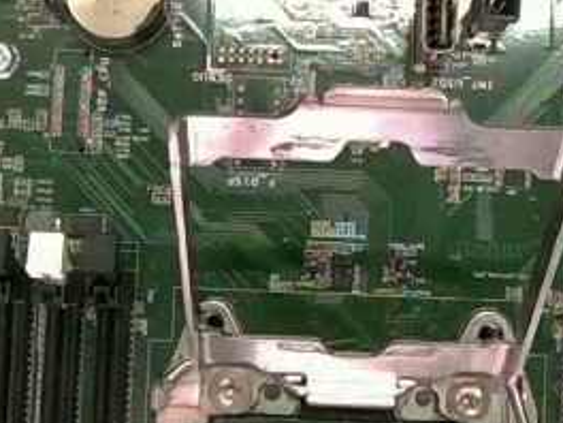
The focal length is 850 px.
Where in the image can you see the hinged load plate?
(363, 148)

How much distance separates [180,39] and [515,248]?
81 millimetres

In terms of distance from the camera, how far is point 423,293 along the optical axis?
171 mm

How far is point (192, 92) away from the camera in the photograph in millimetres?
175

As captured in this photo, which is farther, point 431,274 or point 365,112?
point 431,274

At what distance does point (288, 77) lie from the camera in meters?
0.175

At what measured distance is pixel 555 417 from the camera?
6.56 inches

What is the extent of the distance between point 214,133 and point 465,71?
0.072 meters

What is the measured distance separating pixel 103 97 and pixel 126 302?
0.139 ft

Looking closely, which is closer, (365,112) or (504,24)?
(365,112)

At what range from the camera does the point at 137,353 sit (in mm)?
170

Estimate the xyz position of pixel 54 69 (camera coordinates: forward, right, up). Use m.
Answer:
(0.176, -0.047, 0.029)

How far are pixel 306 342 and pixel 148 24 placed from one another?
0.230 ft

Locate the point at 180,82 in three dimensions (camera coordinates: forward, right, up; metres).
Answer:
(0.175, -0.021, 0.027)

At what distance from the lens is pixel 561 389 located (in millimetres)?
167

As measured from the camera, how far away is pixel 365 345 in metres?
0.170

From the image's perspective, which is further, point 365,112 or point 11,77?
point 11,77

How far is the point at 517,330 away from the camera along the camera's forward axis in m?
0.168
